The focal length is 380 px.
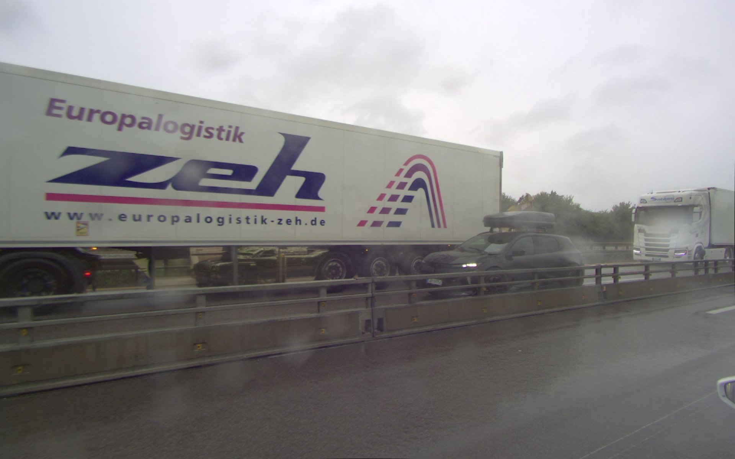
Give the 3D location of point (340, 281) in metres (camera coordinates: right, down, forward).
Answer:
(-0.39, 0.64, 5.08)

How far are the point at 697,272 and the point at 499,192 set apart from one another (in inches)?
238

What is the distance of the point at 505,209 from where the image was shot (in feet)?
40.0

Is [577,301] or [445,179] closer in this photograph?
[577,301]

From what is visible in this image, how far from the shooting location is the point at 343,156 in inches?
360

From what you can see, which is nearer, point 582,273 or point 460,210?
point 582,273

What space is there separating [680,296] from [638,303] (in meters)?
3.12

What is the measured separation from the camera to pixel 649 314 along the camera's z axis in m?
9.48

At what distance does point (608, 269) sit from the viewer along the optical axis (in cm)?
892

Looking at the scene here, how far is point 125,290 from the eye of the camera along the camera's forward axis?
385 centimetres

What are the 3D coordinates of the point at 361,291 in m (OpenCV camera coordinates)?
(-0.12, 0.81, 5.32)

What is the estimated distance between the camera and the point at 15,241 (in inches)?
242

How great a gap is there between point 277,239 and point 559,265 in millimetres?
5958

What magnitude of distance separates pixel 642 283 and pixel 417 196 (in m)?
6.01

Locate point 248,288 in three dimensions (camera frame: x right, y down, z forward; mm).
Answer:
(-1462, 644, 4528)

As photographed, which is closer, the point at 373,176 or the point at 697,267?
the point at 373,176

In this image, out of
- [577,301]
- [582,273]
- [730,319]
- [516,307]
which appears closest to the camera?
[516,307]

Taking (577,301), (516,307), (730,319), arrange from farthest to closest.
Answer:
1. (730,319)
2. (577,301)
3. (516,307)

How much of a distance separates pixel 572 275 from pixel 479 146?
16.4 feet

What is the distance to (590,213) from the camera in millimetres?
65999

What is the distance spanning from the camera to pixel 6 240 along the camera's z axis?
6087 millimetres

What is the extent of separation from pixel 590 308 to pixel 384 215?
5408 millimetres

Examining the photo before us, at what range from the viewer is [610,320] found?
28.9 ft
